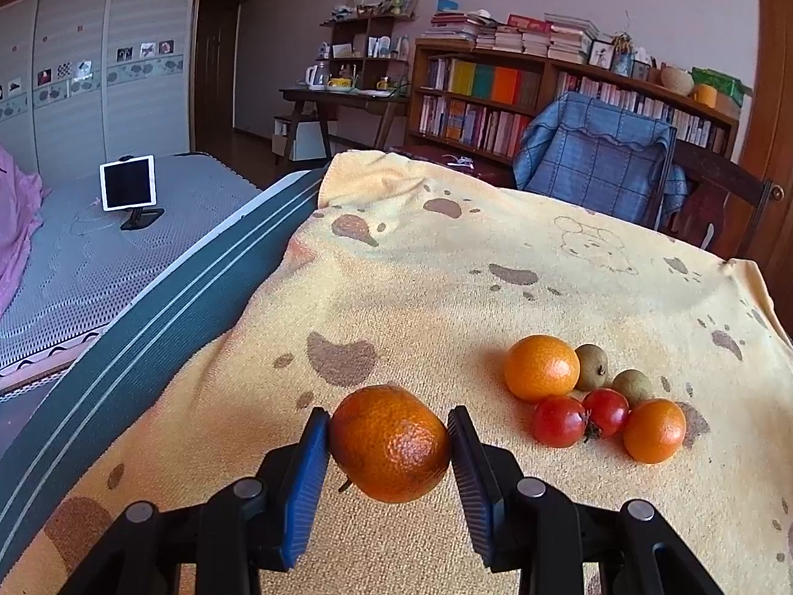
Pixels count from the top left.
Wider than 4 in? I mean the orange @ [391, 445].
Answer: No.
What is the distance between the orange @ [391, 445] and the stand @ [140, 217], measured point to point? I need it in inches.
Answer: 54.2 in.
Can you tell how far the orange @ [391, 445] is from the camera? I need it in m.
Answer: 0.101 m.
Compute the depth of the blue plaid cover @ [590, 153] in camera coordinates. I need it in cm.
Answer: 109.9 cm.
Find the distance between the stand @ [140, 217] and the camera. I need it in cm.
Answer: 108.0 cm.
